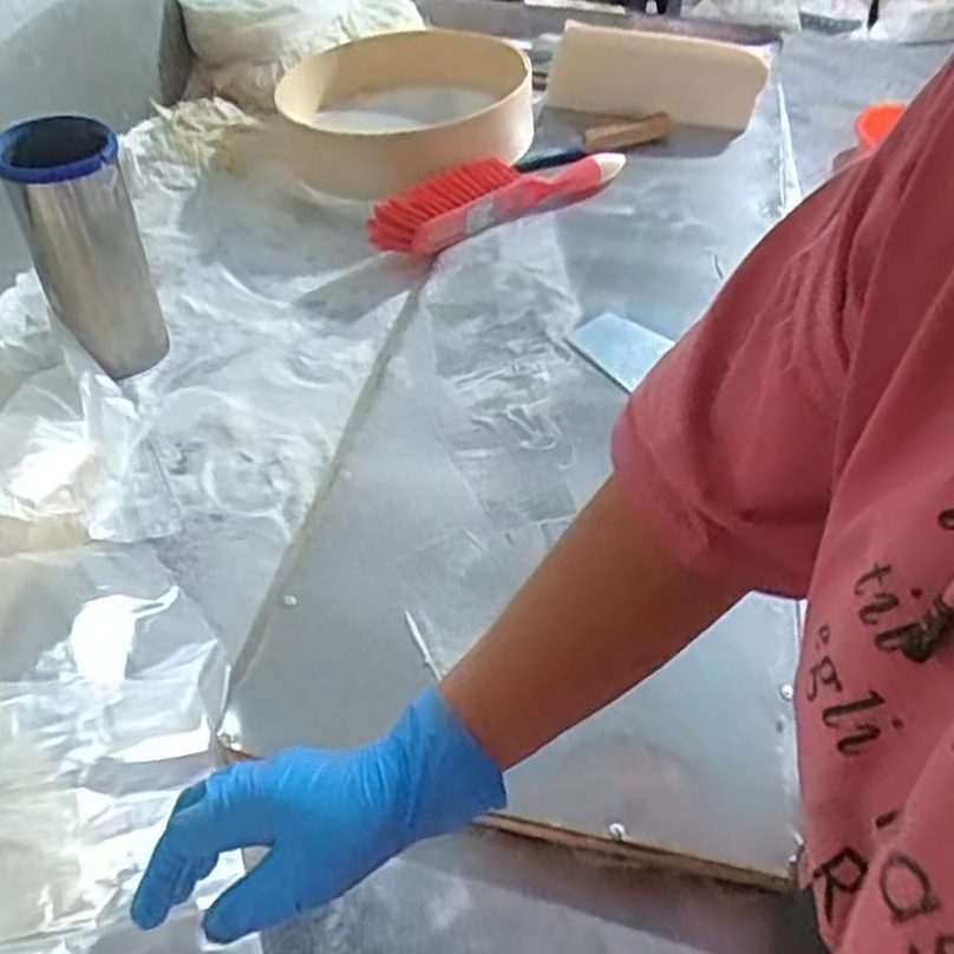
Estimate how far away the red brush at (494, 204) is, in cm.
97.6
